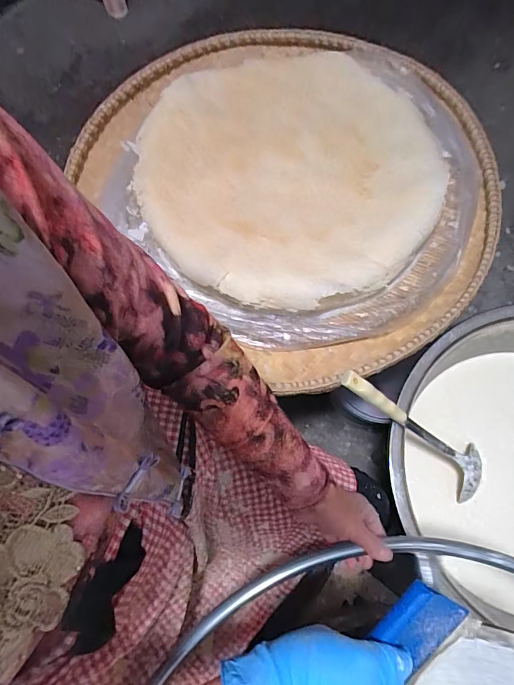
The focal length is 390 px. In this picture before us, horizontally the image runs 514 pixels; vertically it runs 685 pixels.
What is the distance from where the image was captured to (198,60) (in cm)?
90.8

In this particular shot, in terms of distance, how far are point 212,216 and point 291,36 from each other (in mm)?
493

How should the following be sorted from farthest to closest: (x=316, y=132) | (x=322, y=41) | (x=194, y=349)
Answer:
(x=322, y=41) > (x=316, y=132) > (x=194, y=349)

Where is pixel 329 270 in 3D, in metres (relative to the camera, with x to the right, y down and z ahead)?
(0.114, -0.110, 0.619)

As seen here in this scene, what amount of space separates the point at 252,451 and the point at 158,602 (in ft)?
0.715

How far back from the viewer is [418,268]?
67.7cm

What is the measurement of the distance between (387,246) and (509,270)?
694mm

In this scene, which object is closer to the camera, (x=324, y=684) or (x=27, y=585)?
(x=27, y=585)

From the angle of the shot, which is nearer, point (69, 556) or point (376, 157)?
point (69, 556)

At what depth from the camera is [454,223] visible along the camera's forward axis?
0.696 m

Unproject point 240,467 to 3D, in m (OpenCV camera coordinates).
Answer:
(-0.021, 0.161, 0.491)

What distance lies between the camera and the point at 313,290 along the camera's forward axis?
0.613 metres

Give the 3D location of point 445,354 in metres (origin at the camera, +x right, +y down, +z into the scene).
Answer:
(0.319, 0.022, 0.655)

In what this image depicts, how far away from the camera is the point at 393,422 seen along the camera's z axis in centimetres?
60.0

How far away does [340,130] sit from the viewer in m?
0.751

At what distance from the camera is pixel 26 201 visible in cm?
20.3

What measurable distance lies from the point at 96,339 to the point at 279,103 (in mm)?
693

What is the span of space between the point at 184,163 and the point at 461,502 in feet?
2.563

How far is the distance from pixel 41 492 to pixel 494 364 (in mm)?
767

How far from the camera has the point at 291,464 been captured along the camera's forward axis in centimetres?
39.7

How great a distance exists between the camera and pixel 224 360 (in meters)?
0.376

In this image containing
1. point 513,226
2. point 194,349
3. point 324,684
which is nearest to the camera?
point 324,684

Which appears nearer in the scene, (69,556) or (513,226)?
(69,556)
